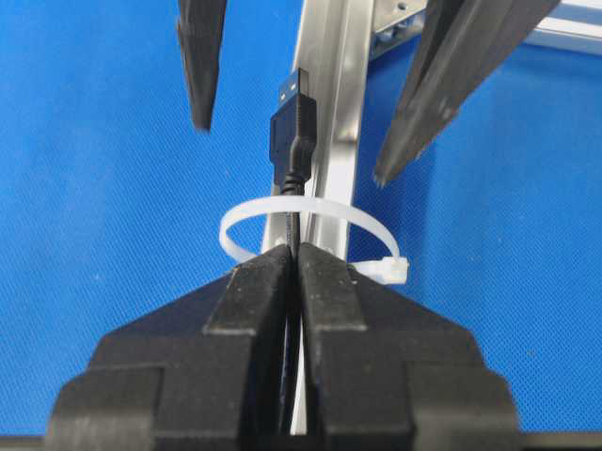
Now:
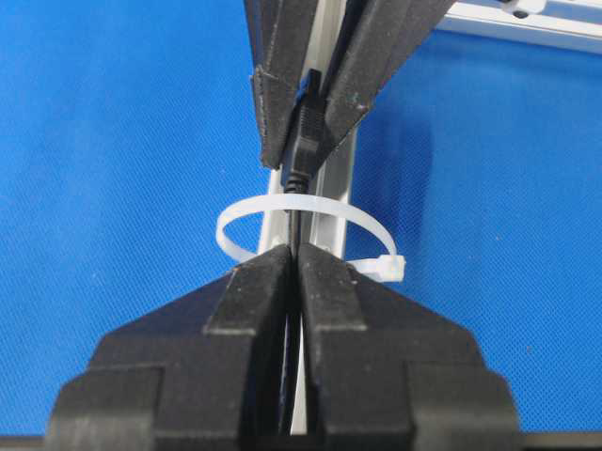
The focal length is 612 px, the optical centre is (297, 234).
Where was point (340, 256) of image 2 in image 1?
[342, 257]
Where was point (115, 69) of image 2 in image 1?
[117, 70]
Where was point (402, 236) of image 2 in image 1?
[404, 238]
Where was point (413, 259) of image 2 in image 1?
[416, 261]
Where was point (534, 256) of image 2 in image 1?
[537, 257]
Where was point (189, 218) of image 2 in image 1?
[192, 219]
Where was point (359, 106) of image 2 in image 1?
moved
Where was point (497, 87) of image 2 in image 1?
[500, 88]
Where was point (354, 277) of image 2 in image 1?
on the gripper
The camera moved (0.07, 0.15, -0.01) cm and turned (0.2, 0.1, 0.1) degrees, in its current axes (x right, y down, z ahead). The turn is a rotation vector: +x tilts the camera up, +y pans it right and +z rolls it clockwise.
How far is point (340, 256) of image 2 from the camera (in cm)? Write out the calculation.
In image 1: (342, 257)
Lens distortion: small
With the camera's turn undone = (342, 257) rotated by (-0.2, -0.1, -0.1) degrees = (341, 259)
Parallax in y = 259 - 256 = 3 px, too small to triangulate
Depth: about 20.0 cm
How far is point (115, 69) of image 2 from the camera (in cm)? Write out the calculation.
In image 1: (117, 70)
Lens distortion: small
With the camera's turn undone = (117, 70) rotated by (-0.2, -0.1, -0.1) degrees = (116, 73)
Parallax in y = 73 - 69 = 4 px, too small to triangulate
Depth: about 26.9 cm
